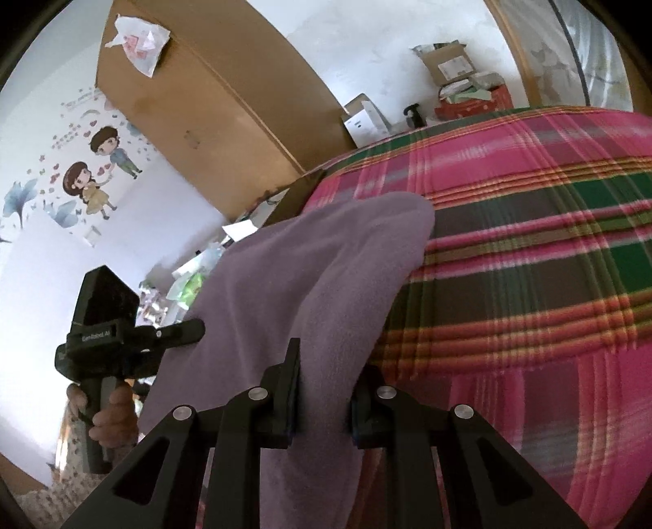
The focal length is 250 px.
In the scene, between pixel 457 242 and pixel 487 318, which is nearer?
pixel 487 318

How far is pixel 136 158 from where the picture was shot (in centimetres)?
108.0

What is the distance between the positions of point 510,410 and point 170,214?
1664 mm

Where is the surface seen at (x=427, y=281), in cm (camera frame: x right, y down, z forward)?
(7.3, 0.2, 17.1)

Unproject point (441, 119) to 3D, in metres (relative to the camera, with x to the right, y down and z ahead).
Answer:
(0.514, -0.705, 0.855)

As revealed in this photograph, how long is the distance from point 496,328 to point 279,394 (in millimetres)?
122

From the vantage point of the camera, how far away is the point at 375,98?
3.370 ft

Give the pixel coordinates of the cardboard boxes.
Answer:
[446, 61]

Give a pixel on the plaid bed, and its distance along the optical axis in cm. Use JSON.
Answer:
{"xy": [530, 252], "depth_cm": 12.7}

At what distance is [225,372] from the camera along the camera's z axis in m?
0.156

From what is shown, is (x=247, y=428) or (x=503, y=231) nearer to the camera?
(x=247, y=428)

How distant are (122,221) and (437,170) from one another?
156.1 cm

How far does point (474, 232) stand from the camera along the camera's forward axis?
0.548ft

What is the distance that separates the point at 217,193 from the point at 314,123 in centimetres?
71.0

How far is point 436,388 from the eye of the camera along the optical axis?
4.84 inches

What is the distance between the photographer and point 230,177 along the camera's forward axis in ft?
3.804

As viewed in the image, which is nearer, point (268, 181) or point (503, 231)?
point (503, 231)

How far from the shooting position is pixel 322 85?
1036mm

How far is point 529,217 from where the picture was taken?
0.458 feet
